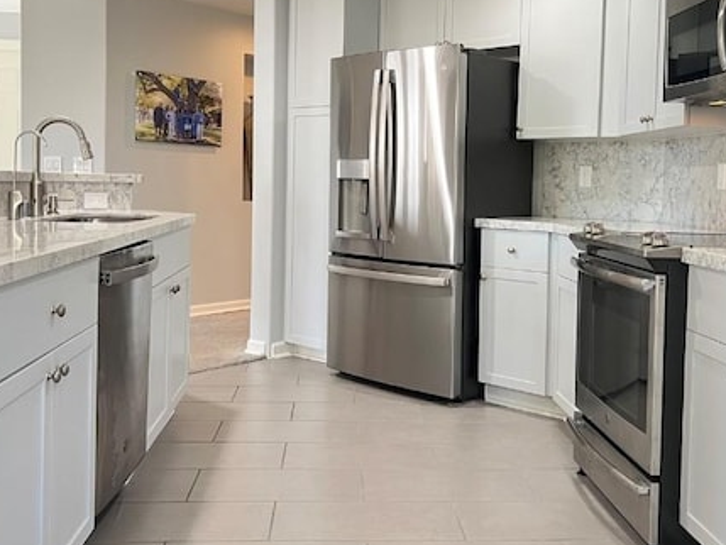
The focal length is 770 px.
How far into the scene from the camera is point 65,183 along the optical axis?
3.62 m

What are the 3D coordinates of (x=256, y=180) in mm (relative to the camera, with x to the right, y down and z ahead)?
(-663, -577, 4787)

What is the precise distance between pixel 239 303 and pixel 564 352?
3752 mm

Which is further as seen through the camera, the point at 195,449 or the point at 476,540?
the point at 195,449

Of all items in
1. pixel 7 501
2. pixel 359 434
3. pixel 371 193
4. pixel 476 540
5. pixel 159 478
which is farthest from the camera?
pixel 371 193

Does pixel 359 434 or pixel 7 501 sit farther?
pixel 359 434

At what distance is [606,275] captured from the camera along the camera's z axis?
8.59 feet

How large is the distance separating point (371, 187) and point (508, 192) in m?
0.73

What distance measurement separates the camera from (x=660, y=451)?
2.29 metres

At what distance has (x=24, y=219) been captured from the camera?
119 inches

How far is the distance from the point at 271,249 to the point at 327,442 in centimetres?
173

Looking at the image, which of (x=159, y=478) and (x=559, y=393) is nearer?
(x=159, y=478)

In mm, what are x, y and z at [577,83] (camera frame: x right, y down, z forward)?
(1069, -937, 3745)

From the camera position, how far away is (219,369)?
4.53 metres

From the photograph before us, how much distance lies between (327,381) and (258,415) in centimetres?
71

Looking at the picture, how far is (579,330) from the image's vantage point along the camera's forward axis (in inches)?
120

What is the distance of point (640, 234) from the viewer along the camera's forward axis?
2.77 metres

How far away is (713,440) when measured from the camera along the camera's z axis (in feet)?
6.81

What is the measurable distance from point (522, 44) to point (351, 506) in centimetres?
254

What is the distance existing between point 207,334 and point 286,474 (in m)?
2.77

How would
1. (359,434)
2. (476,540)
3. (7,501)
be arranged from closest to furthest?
(7,501), (476,540), (359,434)

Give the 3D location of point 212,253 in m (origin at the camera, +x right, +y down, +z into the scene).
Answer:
(-1.25, -0.17, 6.44)

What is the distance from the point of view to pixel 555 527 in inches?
99.8
